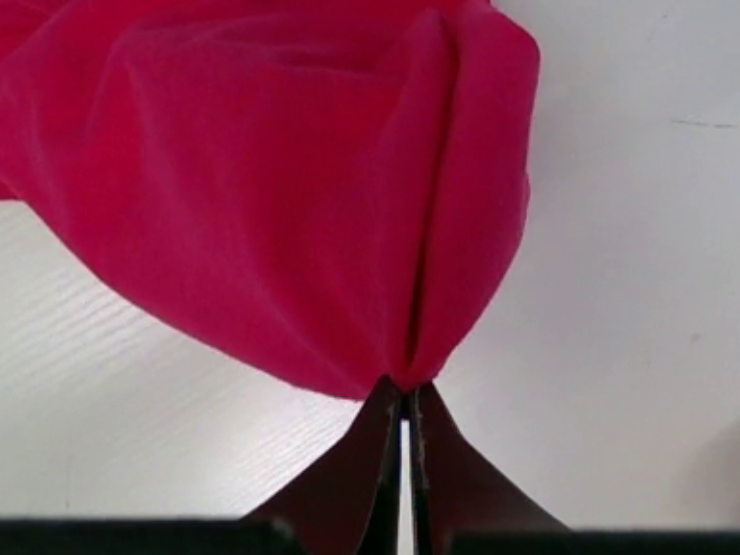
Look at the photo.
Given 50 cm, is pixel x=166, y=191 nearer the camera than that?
yes
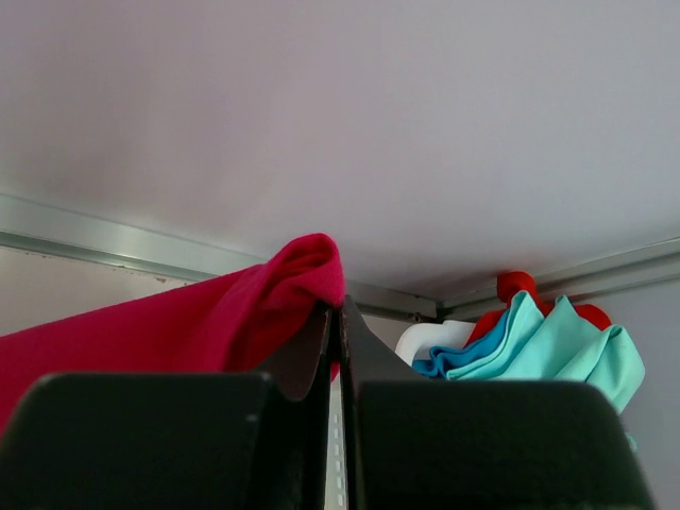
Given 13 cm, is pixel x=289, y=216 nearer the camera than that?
no
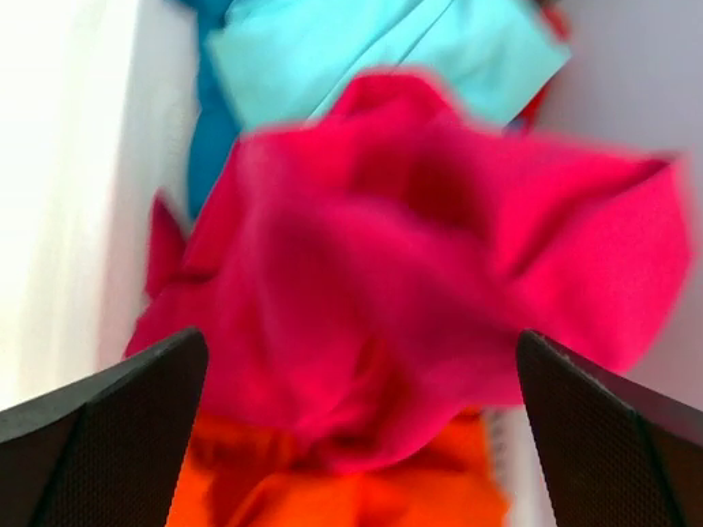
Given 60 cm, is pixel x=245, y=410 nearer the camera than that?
yes
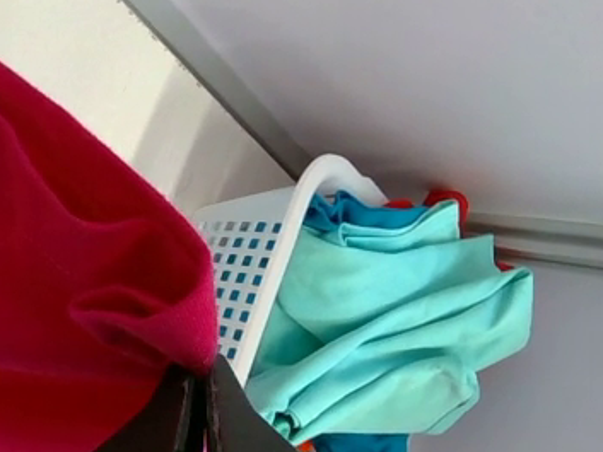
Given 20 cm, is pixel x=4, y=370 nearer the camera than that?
yes
